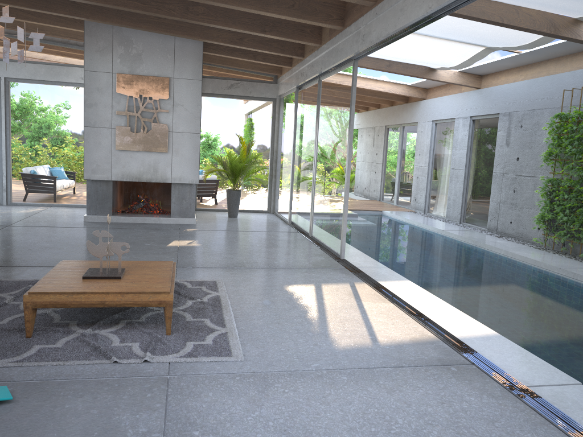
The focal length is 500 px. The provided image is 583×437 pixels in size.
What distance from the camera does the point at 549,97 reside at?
29.6 ft

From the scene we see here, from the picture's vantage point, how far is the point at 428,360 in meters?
3.69

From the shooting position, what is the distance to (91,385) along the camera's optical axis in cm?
303

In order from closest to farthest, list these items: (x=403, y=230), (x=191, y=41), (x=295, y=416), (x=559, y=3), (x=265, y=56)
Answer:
(x=295, y=416)
(x=559, y=3)
(x=191, y=41)
(x=265, y=56)
(x=403, y=230)

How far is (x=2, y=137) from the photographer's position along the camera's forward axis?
10.6 m

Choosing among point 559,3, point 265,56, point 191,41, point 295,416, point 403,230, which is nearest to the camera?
point 295,416

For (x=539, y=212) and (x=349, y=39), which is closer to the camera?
(x=349, y=39)

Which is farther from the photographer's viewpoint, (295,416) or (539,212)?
(539,212)

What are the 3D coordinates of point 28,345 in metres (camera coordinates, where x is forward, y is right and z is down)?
(3.53, -1.84, 0.89)

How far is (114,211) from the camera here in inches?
383

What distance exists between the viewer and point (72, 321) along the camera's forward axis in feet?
13.3

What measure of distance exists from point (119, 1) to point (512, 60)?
23.2ft

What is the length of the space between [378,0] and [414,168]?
9.08 m

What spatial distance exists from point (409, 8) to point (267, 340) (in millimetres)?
3341

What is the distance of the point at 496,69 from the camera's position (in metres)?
10.5

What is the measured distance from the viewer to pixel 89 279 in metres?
4.06

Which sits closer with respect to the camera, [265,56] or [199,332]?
[199,332]

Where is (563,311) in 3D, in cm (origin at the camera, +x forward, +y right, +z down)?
(535, 288, 99)

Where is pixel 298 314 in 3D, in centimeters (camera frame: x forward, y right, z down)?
(456, 6, 87)

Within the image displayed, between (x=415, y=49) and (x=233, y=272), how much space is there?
18.8ft

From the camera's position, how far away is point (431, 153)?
1332 centimetres

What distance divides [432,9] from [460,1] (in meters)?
0.34

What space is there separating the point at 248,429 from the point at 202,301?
7.21ft
